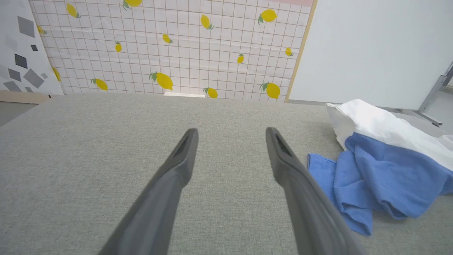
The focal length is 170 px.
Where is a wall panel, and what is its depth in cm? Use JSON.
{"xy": [159, 53], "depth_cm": 83.4}
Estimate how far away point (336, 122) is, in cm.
31.3
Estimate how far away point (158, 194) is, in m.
0.065
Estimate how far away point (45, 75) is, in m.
0.868
